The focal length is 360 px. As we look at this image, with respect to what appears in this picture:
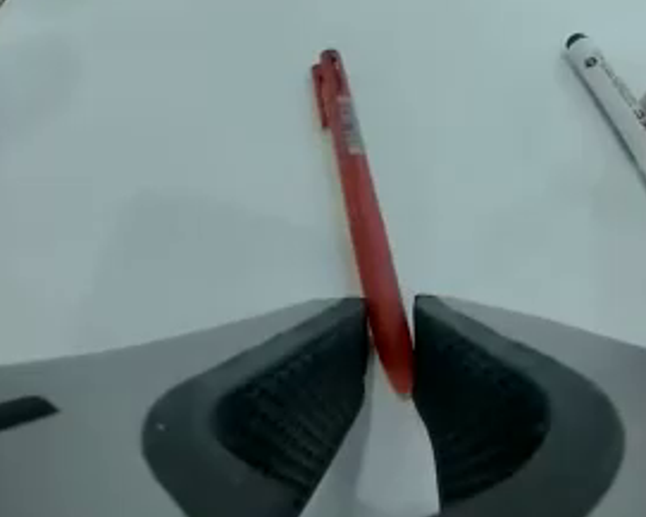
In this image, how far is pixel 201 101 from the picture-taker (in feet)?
0.549

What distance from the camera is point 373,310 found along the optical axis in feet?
0.448

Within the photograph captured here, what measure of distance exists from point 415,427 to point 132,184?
0.145m

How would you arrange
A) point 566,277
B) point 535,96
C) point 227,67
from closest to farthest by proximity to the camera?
point 566,277 → point 535,96 → point 227,67

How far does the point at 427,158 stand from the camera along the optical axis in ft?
0.479

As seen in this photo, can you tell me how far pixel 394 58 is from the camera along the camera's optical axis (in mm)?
167

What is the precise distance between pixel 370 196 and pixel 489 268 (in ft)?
0.173

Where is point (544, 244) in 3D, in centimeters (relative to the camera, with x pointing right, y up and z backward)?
(8.6, 0.1, -12.9)

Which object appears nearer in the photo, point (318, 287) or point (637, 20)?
point (318, 287)

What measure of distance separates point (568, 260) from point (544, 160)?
4.8 centimetres

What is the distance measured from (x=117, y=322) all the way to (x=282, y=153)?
0.306 ft

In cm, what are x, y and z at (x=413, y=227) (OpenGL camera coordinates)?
(3.4, 1.1, -13.8)

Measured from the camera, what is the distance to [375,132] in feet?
0.501

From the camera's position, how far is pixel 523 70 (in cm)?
15.7

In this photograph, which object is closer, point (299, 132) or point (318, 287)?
point (318, 287)

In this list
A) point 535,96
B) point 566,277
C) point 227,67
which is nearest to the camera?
point 566,277

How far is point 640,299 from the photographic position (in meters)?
0.117

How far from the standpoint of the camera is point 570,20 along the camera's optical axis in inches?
6.57

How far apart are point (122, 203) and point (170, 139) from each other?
0.120 ft

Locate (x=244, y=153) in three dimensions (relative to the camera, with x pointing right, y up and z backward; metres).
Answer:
(-0.036, 0.044, -0.155)

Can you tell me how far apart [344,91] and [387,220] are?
64 mm

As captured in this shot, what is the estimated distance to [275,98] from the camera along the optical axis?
0.164 m

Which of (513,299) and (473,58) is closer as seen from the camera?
(513,299)
